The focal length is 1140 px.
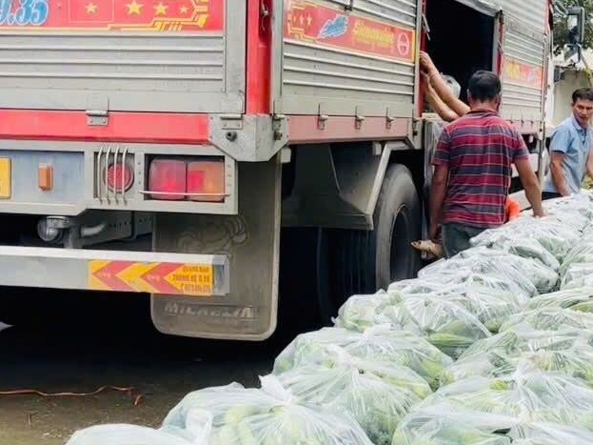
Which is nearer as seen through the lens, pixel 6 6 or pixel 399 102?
pixel 6 6

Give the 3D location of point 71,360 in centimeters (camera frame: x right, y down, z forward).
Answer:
(-126, 77, 650)

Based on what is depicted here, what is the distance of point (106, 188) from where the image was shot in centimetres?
482

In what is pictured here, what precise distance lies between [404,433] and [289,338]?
4.67 meters

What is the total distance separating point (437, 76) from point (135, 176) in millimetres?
3565

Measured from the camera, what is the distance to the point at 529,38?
1119cm

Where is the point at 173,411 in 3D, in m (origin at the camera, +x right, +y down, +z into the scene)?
(-0.27, 0.41, 2.50)

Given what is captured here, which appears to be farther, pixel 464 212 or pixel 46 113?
pixel 464 212

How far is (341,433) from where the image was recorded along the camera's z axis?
7.54 ft

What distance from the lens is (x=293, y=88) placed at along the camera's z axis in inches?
198

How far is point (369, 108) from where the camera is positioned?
6315mm

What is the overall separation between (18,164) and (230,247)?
994 millimetres

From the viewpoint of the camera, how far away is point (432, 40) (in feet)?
32.2

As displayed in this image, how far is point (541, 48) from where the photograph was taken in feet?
38.7

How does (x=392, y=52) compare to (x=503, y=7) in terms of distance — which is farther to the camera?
(x=503, y=7)

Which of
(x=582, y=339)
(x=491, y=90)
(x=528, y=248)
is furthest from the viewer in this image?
(x=491, y=90)

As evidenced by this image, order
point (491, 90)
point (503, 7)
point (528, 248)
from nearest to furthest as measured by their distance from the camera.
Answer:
1. point (528, 248)
2. point (491, 90)
3. point (503, 7)

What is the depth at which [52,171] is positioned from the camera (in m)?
4.90

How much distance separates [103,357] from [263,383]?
4.24 metres

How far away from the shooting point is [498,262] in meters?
4.32

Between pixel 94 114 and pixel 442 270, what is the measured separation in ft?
5.40

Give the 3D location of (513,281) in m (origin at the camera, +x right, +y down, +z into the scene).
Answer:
(0.79, 0.21, 4.13)

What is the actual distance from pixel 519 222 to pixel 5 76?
2.53m
